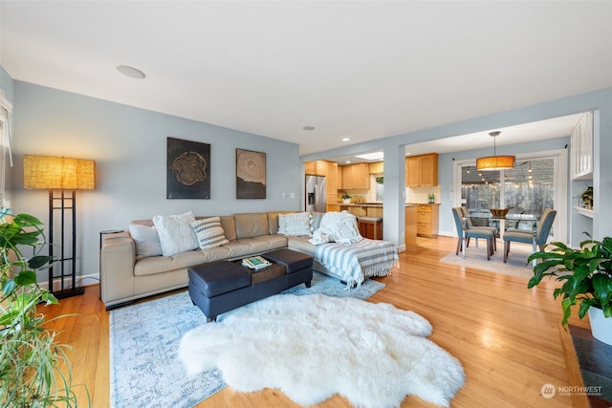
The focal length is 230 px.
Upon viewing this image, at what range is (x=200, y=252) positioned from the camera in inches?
114

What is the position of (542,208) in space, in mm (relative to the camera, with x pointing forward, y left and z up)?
(5297, -5359, -108)

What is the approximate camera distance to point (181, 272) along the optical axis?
2.70 meters

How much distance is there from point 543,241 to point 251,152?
4985 millimetres

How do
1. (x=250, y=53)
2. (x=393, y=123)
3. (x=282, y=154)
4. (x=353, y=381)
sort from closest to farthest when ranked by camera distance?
1. (x=353, y=381)
2. (x=250, y=53)
3. (x=393, y=123)
4. (x=282, y=154)

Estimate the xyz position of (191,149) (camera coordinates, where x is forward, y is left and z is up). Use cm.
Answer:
(374, 183, 87)

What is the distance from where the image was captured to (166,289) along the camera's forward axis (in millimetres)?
2615

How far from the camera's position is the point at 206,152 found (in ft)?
12.8

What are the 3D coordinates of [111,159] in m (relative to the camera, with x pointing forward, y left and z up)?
(3.08, 2.56, 0.59)

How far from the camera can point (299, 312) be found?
2166 mm

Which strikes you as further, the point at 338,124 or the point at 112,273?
the point at 338,124

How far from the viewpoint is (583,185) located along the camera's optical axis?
14.4ft

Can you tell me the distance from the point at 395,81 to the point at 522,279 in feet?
10.1

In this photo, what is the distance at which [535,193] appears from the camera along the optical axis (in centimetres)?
539

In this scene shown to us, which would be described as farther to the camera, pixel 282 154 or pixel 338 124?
pixel 282 154

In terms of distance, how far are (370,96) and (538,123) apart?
3215 mm

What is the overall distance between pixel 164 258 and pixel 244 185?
205 cm

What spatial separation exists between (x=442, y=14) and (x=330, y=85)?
1.19 meters

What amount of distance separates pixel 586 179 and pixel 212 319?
586 centimetres

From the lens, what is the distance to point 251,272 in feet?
7.60

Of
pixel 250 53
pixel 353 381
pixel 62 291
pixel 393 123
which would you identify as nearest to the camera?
pixel 353 381

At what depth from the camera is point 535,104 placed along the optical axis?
307 cm

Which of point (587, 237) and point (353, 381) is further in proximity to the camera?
point (587, 237)
